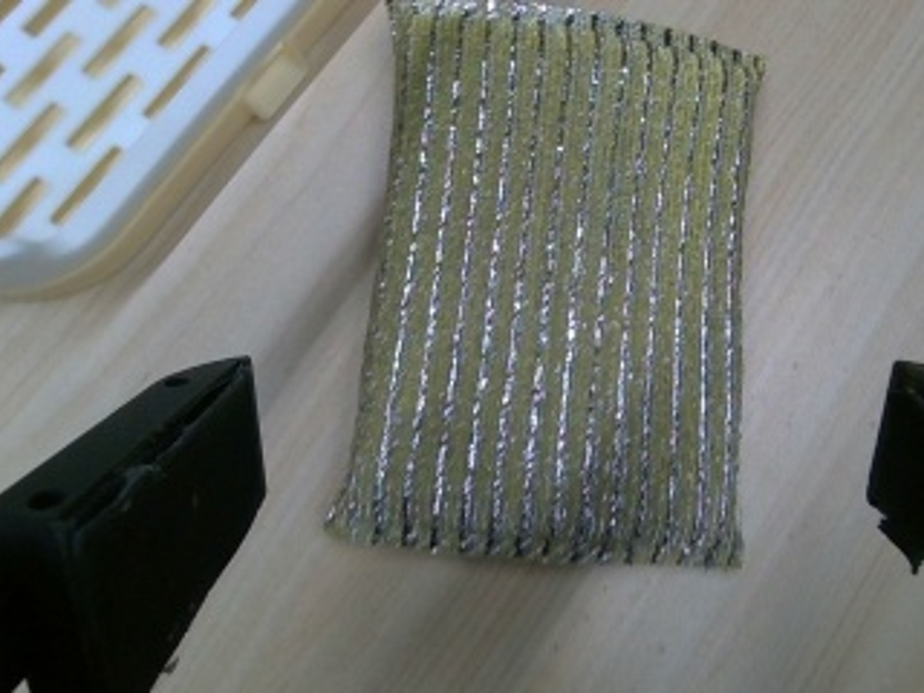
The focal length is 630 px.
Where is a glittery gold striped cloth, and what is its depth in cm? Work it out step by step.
Location: (552, 385)
Endpoints: (381, 267), (737, 303)
Apparent size = sqrt((737 - 381)^2 + (303 - 267)^2) = 358 px
Physical size ≈ 8.9 cm
Distance = focal length * physical size / apparent size = 630 * 8.9 / 358 = 15.7 cm
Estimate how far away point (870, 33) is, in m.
0.172
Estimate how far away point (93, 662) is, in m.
0.058
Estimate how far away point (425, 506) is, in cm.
14.3
